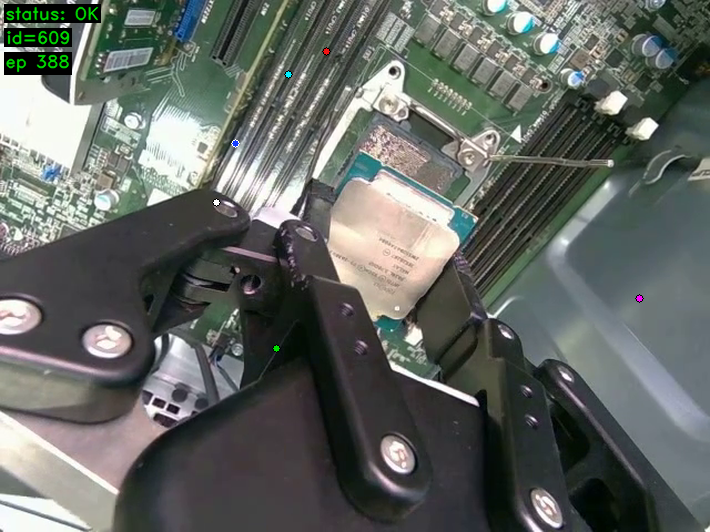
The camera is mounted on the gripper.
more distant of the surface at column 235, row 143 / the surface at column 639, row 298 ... the surface at column 235, row 143
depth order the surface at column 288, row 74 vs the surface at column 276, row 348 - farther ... the surface at column 288, row 74
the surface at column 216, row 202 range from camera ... 10.8 cm
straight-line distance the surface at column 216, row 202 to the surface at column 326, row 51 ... 11.9 cm
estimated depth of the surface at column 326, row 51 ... 19.5 cm
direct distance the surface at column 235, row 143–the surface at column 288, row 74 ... 4.2 cm
